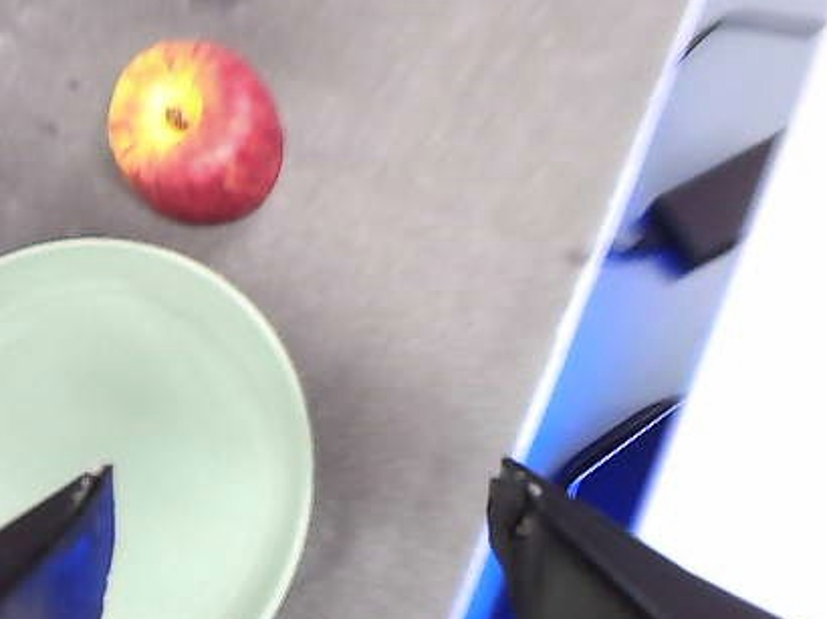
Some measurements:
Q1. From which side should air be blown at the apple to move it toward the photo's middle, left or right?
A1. left

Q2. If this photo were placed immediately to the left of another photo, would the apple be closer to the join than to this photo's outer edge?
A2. no

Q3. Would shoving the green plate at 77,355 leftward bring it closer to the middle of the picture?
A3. no

